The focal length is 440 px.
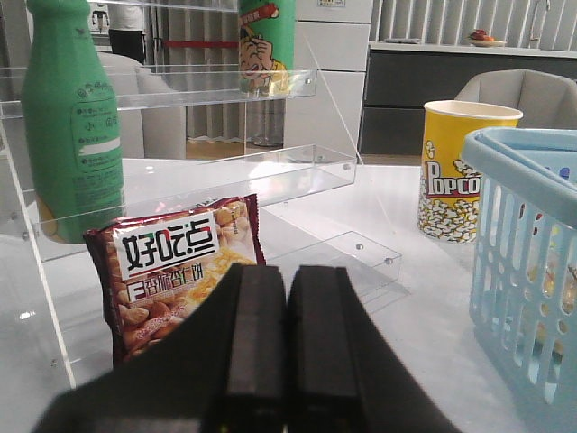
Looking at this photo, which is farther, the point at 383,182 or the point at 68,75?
the point at 383,182

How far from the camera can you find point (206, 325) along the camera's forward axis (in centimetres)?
8.4

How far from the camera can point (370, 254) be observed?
56.5 cm

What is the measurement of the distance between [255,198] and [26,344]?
235mm

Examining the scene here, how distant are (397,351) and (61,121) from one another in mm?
332

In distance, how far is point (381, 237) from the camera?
616 mm

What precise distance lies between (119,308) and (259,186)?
0.18 metres

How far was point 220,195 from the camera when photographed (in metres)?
0.40

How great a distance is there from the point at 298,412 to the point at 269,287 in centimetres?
3.6

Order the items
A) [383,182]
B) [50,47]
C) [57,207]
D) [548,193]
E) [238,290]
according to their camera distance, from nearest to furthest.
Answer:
[238,290] < [548,193] < [50,47] < [57,207] < [383,182]

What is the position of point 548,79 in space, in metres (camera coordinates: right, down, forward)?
(0.890, -0.400, 1.530)

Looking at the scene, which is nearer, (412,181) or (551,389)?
(551,389)

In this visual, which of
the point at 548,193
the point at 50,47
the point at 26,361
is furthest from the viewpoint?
the point at 26,361

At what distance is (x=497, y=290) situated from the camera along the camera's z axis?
1.219ft

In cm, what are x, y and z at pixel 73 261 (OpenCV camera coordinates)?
(-25.4, 7.6, 52.4)

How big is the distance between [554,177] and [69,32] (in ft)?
1.09

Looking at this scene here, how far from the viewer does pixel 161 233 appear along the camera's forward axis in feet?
1.10

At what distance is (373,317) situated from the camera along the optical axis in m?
0.45

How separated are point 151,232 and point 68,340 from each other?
0.15 metres

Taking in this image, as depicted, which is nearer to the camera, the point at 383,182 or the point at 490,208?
the point at 490,208

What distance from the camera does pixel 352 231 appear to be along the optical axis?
623 mm

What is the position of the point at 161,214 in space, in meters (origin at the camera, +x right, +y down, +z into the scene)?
(-0.100, 0.014, 0.347)

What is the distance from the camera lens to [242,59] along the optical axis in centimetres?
51.2
